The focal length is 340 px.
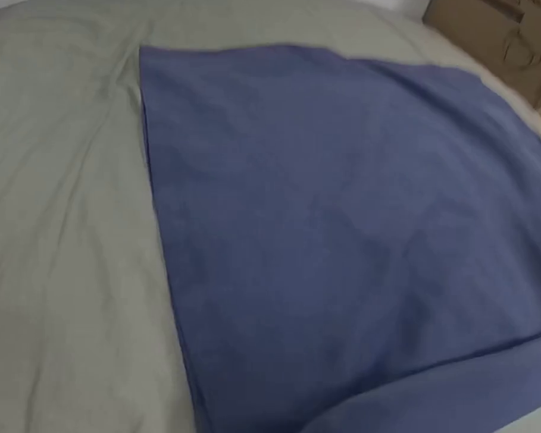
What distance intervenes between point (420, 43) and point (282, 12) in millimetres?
337

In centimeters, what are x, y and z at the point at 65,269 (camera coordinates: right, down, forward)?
(-11.0, 2.3, 15.8)

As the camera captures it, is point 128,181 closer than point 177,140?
Yes

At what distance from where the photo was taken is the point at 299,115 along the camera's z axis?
300 mm

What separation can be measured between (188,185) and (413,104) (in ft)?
1.016

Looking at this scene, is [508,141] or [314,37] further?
[314,37]

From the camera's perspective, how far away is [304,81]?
1.154 feet

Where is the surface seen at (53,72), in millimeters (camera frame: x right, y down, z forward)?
(-219, -169, 298)

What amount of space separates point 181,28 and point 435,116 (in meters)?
0.340

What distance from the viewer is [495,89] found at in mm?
650

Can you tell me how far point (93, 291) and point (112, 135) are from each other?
128mm

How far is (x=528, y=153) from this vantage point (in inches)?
16.42

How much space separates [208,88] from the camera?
301mm

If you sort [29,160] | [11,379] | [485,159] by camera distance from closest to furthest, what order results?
[11,379], [29,160], [485,159]

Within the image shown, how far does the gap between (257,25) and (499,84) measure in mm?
646

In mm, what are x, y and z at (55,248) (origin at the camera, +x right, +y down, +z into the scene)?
(-120, 12, 164)

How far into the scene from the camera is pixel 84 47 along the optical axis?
0.347 meters

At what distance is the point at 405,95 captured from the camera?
401 millimetres

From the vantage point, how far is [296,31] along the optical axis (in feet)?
1.581

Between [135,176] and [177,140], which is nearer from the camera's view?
[135,176]

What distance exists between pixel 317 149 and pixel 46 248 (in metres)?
0.206

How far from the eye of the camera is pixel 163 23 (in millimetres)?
426

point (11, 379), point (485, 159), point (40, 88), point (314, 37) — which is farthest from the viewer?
point (314, 37)
